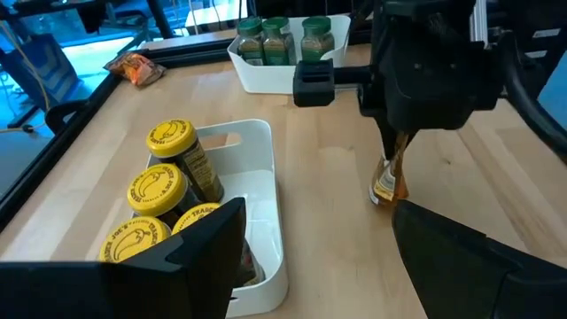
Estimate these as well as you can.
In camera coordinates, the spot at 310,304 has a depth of 266 mm.
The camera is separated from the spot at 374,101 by 226 mm.
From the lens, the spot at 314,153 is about 399 mm away.
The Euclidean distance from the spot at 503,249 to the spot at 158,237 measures 199 mm.
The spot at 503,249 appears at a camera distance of 66 mm.
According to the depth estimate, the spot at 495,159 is 348 mm from the camera.
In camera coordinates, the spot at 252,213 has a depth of 339 mm.
